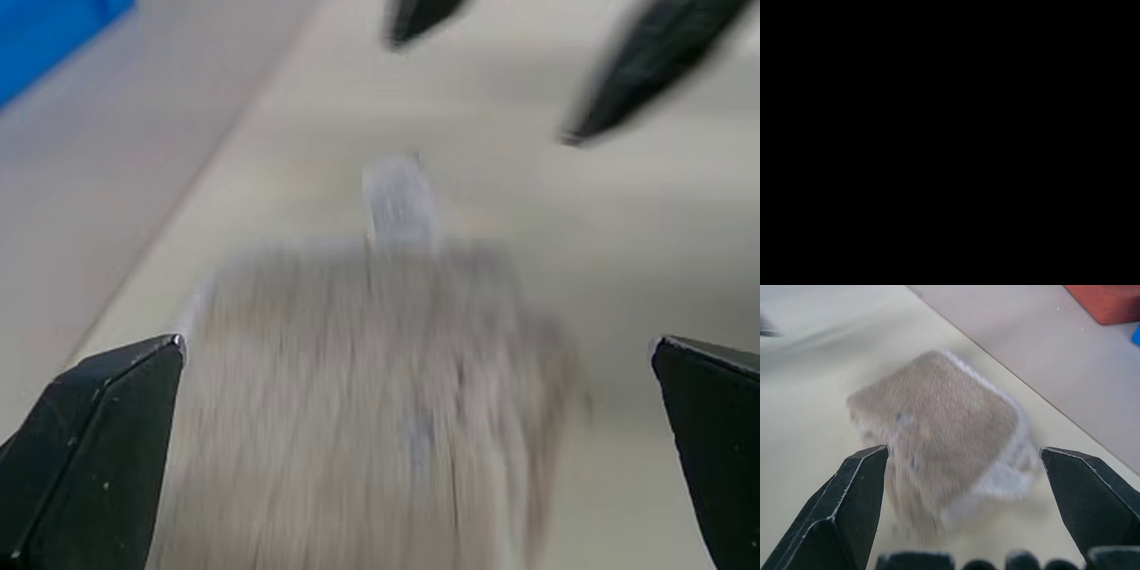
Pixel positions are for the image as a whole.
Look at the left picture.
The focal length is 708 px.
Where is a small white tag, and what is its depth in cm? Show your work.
Location: (398, 201)
Edges: (366, 207), (431, 199)
Size in the image = √((431 - 366)² + (207 - 199)²) = 65 px
Physical size ≈ 3.0 cm
Distance from the camera = focal length · physical size / size in the image = 708 · 3.0 / 65 = 32.7 cm
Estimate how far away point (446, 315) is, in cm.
26.7
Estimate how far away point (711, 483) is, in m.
0.088
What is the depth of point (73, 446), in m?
0.067
